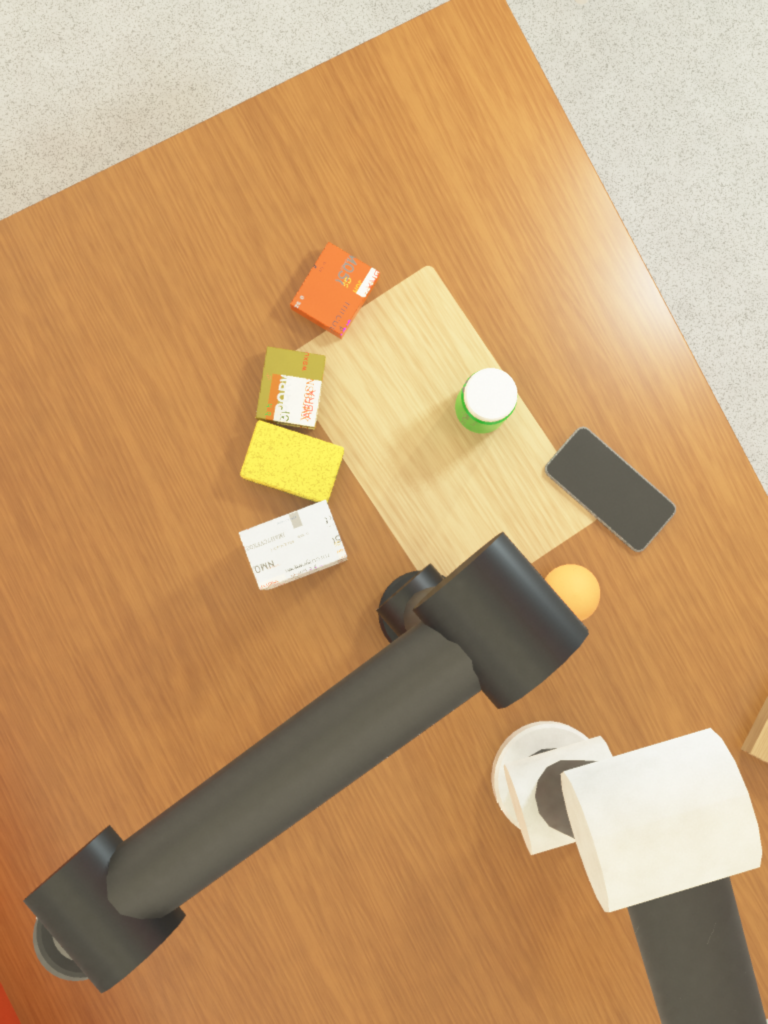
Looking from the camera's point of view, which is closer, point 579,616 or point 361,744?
point 361,744

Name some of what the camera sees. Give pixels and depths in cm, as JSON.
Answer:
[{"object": "phone", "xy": [610, 489], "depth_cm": 148.5}, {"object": "box", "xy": [335, 290], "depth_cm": 147.0}]

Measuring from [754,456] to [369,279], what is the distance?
1.069 metres

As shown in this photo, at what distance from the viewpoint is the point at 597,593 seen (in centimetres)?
143.2

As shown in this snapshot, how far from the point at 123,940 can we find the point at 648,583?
2.721 feet

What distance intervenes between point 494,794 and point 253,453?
0.479 m

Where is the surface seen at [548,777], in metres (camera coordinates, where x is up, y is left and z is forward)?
(-0.259, -0.160, 1.237)

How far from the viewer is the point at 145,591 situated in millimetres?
1471

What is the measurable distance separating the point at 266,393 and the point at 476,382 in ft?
0.811

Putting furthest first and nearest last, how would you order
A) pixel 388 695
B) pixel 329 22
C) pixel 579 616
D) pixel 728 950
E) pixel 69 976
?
pixel 329 22
pixel 579 616
pixel 69 976
pixel 728 950
pixel 388 695

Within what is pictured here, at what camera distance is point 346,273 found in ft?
4.829

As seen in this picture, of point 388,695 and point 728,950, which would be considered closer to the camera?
point 388,695

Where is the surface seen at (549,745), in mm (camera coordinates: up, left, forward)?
(-264, -187, 1439)

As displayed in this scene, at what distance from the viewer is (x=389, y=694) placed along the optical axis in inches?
31.22

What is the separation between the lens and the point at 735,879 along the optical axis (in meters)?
1.470

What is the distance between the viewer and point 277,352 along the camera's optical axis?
1465 mm

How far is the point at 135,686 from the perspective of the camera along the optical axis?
1464 millimetres

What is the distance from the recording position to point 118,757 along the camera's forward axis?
1459 mm
